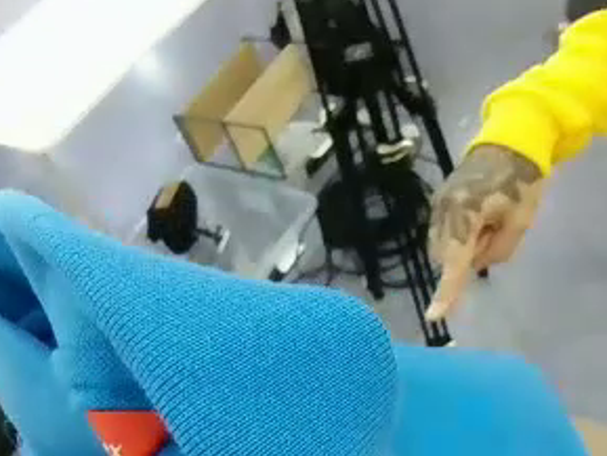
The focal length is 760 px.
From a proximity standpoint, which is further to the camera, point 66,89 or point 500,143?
point 66,89

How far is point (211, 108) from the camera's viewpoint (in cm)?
236.0

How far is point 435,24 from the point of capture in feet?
9.567

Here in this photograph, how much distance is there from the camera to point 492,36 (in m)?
2.757

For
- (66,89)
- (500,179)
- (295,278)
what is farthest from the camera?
(295,278)

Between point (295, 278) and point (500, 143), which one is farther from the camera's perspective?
point (295, 278)

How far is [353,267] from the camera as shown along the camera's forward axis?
2.198 metres

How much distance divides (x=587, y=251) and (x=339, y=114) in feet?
2.833

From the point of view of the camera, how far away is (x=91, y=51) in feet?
5.454

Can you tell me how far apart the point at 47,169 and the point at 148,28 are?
44.1 centimetres

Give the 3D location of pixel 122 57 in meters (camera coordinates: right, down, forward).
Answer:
(-0.389, -0.374, 1.603)

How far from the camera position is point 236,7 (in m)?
3.594

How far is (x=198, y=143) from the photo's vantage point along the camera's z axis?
7.925ft

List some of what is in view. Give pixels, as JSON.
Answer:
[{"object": "red label", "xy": [129, 444]}]

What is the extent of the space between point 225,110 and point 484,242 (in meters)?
1.864

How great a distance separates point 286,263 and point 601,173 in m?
0.967

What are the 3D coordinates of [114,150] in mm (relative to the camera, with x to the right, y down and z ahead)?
(-779, -334, 3101)

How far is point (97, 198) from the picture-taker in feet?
9.563
